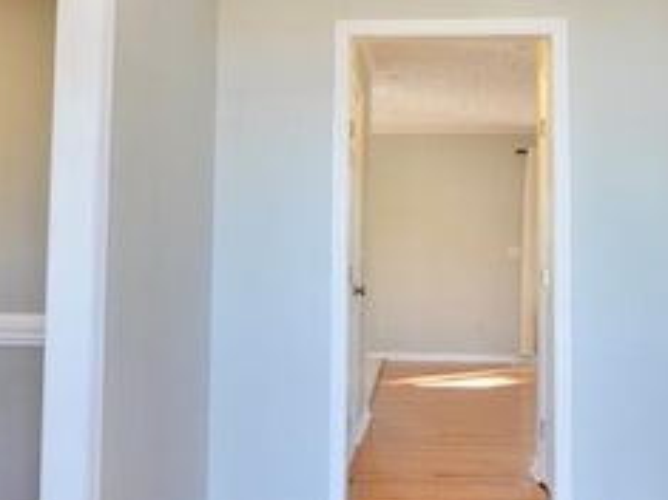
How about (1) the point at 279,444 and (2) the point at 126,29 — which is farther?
(1) the point at 279,444

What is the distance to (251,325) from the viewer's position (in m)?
3.17

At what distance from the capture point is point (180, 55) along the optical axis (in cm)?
267

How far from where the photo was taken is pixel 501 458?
4396 mm

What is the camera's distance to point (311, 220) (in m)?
3.13

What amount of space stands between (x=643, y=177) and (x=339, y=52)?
1.23 m

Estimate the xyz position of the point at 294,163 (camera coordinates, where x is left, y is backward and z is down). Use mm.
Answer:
(146, -3142, -340)

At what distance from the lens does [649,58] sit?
2.97 metres

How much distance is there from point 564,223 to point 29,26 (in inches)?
87.6

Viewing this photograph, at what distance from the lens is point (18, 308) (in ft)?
10.8

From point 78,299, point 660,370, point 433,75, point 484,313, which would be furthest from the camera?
point 484,313

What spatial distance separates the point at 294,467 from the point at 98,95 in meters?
1.71

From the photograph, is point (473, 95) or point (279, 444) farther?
point (473, 95)

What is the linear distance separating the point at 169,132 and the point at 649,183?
173 cm

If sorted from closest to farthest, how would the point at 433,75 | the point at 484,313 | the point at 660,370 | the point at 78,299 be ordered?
1. the point at 78,299
2. the point at 660,370
3. the point at 433,75
4. the point at 484,313

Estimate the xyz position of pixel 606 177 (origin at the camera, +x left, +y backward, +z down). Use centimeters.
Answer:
(-102, -299, -27)

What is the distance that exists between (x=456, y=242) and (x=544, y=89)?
491 cm

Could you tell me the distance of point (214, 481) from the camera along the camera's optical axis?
321 centimetres

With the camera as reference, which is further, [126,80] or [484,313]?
[484,313]

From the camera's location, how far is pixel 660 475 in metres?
3.01

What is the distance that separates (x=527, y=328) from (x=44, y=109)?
572 centimetres

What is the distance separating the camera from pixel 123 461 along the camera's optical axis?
2293mm

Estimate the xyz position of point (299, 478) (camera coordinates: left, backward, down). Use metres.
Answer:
(0.12, -3.17, 0.85)
